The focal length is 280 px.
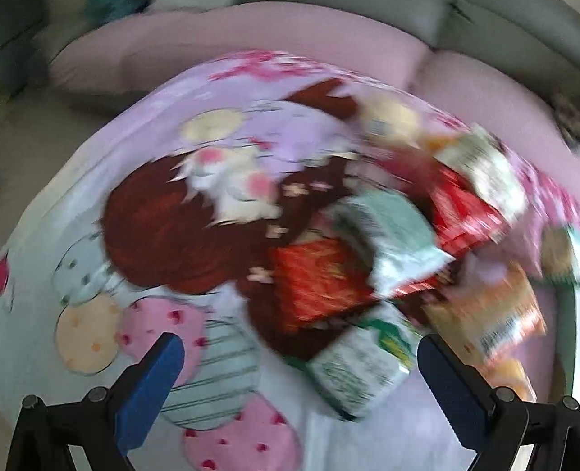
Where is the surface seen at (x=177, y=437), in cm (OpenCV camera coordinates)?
(-6.3, 10.8, 11.2)

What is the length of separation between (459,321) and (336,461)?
11.6cm

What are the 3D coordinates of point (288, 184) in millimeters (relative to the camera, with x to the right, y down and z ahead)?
(-1, -39, 210)

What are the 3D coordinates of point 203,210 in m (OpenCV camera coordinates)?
(-0.063, -0.019, 0.193)

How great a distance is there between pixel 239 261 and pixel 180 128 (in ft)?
0.52

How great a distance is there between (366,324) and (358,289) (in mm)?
23

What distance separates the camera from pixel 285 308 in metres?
0.16

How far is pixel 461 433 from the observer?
5.8 cm

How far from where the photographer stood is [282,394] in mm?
133

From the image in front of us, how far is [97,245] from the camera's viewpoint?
168 mm

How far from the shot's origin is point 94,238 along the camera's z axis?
17.1 centimetres

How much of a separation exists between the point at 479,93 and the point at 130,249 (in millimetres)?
595

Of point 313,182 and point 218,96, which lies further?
point 218,96

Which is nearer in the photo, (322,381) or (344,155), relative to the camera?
(322,381)

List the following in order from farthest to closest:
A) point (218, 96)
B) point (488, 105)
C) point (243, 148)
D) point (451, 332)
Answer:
point (488, 105), point (218, 96), point (243, 148), point (451, 332)

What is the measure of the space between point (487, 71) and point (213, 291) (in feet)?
2.72

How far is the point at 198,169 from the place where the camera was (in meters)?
0.21

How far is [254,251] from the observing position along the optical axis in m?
0.18

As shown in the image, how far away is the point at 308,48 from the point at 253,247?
0.46 meters

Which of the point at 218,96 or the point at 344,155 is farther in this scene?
the point at 218,96

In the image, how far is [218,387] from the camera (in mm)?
132

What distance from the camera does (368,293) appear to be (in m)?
0.16

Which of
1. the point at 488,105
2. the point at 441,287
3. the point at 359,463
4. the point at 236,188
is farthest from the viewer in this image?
the point at 488,105
